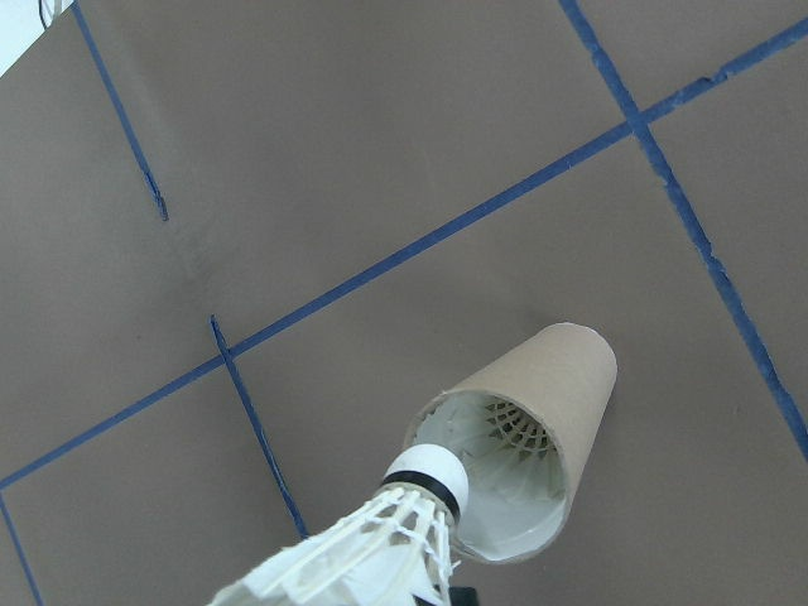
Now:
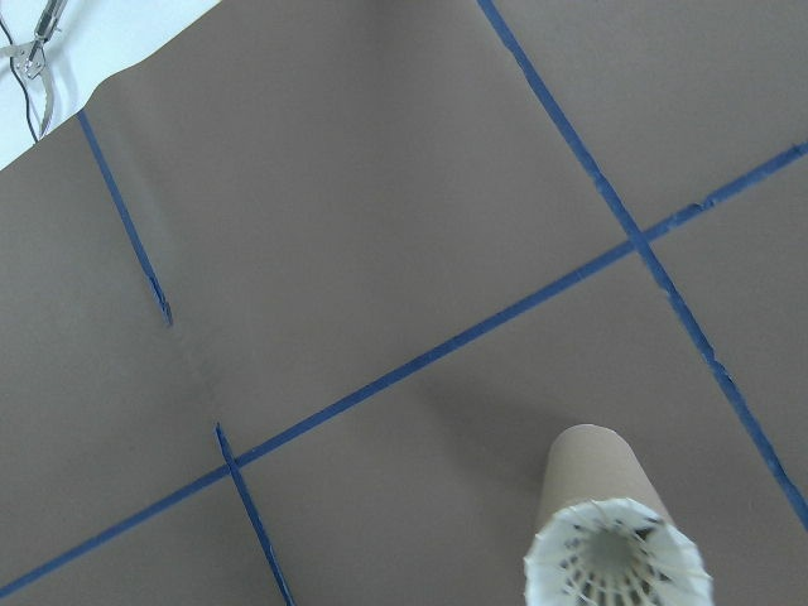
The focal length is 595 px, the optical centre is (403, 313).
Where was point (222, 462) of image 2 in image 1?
[217, 352]
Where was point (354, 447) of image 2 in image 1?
[337, 342]
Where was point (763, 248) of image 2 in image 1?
[778, 127]
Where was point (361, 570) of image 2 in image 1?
[344, 459]
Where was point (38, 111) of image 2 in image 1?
[49, 5]
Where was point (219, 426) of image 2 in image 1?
[213, 318]
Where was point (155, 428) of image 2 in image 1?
[158, 320]
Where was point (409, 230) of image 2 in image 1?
[392, 116]
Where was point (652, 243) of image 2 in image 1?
[651, 124]
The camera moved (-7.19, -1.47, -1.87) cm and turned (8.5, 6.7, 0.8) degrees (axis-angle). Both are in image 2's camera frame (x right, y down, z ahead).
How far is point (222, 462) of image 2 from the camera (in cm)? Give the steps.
Match in image 1: (217, 352)
Lens distortion: small
Corrected for the turn = (217, 352) rotated by (-8.5, -6.7, -0.8) degrees = (133, 450)
Disparity in x = 133 - 222 = -89 px
Pixels from centre = 133 - 403 = -270 px
Depth = (focal length * move right - pixels from centre * move ahead) / disparity = (595 * (-7.19) - (-270) * (-1.87)) / (-89) = (-4278.05 - 504.9) / (-89) = -4782.95 / (-89) = 53.7 cm
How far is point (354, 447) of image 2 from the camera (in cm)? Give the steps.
Match in image 1: (337, 342)
Lens distortion: small
Corrected for the turn = (337, 342) rotated by (-8.5, -6.7, -0.8) degrees = (264, 435)
Disparity in x = 264 - 354 = -90 px
Pixels from centre = 264 - 403 = -139 px
Depth = (focal length * move right - pixels from centre * move ahead) / disparity = (595 * (-7.19) - (-139) * (-1.87)) / (-90) = (-4278.05 - 259.93) / (-90) = -4537.98 / (-90) = 50.4 cm
